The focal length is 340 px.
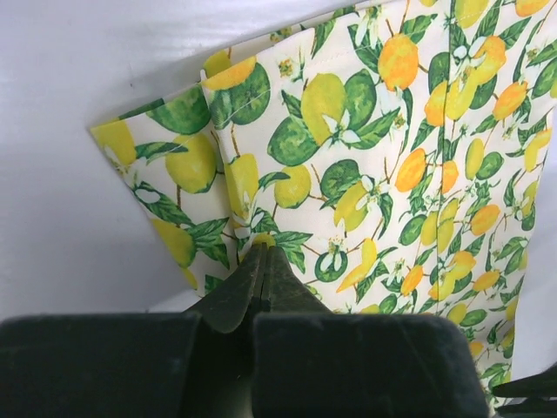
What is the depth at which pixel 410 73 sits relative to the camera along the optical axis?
0.497ft

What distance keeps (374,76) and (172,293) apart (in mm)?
122

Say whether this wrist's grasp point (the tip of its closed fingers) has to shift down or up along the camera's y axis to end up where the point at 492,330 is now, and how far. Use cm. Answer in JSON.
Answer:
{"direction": "down", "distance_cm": 8.6}

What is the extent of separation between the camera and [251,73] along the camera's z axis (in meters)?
0.117

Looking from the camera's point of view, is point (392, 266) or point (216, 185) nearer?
point (216, 185)

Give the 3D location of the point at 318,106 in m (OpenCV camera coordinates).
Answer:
(0.015, -0.043, 0.135)

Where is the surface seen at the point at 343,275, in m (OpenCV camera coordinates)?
(0.033, 0.033, 0.180)

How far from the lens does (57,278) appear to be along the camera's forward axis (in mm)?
109

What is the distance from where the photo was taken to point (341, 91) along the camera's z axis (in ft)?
0.452

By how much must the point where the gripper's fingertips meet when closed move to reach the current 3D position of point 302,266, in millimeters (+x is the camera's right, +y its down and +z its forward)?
(16, 9, 13)

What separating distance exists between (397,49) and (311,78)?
0.145ft

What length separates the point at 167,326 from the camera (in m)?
0.033

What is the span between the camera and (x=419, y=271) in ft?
0.708

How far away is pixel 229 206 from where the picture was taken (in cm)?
13.3

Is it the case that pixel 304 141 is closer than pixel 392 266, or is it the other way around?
pixel 304 141

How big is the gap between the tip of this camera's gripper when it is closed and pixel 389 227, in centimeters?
7.4

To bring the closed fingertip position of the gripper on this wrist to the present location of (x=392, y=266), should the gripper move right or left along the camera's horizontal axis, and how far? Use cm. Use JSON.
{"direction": "right", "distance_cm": 7.2}

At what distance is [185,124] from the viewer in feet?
0.369

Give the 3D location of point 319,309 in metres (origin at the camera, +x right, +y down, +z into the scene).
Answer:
(0.009, 0.023, 0.081)

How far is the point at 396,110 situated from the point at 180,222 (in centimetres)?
10.7

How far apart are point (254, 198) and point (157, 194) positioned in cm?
3.7

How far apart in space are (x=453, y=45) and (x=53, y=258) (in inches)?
7.31

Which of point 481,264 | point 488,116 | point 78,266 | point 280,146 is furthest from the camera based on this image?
point 481,264

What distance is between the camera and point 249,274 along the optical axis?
10.6 centimetres

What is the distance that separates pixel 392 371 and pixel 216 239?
0.364ft

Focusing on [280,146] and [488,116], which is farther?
[488,116]

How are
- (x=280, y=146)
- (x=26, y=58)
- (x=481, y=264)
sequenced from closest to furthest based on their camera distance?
(x=26, y=58), (x=280, y=146), (x=481, y=264)
